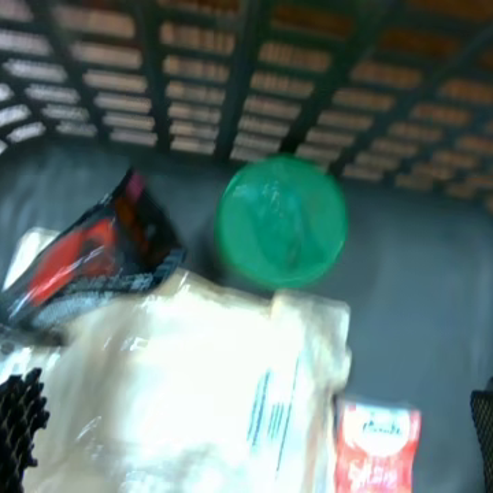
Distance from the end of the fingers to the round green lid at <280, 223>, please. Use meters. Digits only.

0.135

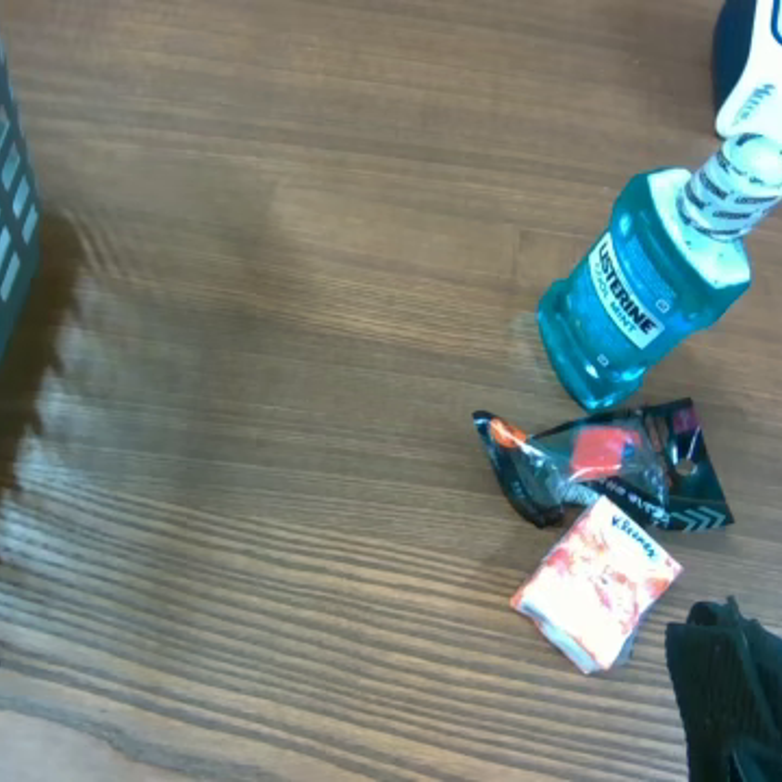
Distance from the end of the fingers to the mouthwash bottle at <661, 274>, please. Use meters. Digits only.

0.281

